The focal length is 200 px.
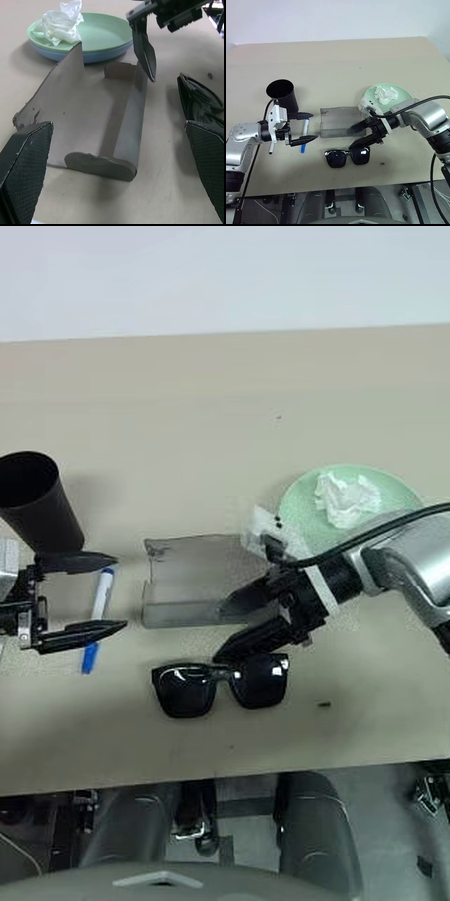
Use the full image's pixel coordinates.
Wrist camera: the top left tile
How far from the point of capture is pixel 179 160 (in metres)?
0.157

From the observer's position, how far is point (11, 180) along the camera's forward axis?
58mm

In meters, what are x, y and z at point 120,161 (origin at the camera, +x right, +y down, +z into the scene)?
(0.005, 0.032, 0.125)

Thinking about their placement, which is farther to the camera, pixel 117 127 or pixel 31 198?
pixel 117 127

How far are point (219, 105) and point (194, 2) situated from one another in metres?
0.100

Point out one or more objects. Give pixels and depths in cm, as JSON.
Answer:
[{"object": "light blue plate", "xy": [88, 54], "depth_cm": 25.4}, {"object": "mint green plate", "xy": [97, 33], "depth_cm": 35.4}]

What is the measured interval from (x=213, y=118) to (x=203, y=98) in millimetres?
27

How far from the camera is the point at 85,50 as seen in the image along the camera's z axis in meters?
0.250

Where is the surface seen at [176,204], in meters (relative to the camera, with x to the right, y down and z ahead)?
(0.042, 0.061, 0.128)

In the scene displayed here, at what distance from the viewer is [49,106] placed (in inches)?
6.53

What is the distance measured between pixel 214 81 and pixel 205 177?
198mm

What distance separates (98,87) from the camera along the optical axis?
23.2 centimetres

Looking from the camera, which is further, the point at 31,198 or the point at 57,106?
the point at 57,106

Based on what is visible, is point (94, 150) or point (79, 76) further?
point (79, 76)

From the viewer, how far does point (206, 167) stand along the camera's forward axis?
8.4 centimetres

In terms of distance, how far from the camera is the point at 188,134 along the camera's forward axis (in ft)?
0.336

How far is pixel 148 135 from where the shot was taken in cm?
17.7

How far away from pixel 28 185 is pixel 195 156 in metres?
0.076
